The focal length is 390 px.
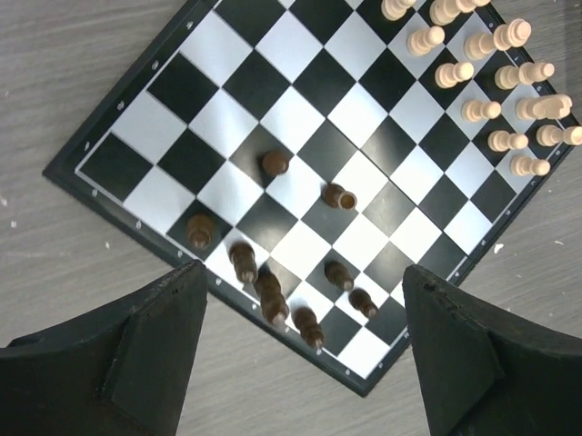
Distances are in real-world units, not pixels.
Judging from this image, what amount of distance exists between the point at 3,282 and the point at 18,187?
63 millimetres

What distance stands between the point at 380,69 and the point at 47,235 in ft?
0.800

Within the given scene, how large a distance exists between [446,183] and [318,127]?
0.108 meters

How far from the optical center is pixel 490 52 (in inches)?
10.29

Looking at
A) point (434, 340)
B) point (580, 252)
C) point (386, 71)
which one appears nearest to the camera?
point (434, 340)

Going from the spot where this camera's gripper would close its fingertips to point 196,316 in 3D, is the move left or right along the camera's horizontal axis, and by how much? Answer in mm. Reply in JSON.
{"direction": "left", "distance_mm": 36}

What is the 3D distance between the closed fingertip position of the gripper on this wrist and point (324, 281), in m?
0.139

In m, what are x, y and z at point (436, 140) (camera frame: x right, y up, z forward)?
(0.106, 0.056, 0.281)

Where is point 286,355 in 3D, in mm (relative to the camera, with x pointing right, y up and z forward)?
(-3, -109, 309)

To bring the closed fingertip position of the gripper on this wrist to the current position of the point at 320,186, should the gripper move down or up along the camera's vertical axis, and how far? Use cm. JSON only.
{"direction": "up", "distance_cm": 4.0}

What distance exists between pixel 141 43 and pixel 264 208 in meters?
0.128

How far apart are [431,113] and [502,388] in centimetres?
24.0

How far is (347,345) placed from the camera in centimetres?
29.9

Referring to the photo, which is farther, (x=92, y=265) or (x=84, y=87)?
(x=92, y=265)

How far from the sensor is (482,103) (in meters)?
0.272

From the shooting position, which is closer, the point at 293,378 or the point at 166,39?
the point at 166,39

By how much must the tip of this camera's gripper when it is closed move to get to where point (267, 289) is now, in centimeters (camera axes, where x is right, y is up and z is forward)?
(-2.0, -2.7, 10.6)

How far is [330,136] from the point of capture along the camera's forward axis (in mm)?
265

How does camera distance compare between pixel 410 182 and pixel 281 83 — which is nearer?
pixel 281 83

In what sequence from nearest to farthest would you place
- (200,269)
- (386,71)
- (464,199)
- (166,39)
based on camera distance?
(200,269) < (166,39) < (386,71) < (464,199)

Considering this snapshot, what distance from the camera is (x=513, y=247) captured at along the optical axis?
0.332m

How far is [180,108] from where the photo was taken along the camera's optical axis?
0.800ft

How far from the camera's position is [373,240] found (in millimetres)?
286

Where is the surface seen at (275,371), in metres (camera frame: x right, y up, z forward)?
(-0.011, -0.122, 0.310)

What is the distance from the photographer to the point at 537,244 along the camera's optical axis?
13.28 inches

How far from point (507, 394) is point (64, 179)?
25.1 centimetres

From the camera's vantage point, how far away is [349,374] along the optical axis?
0.306m
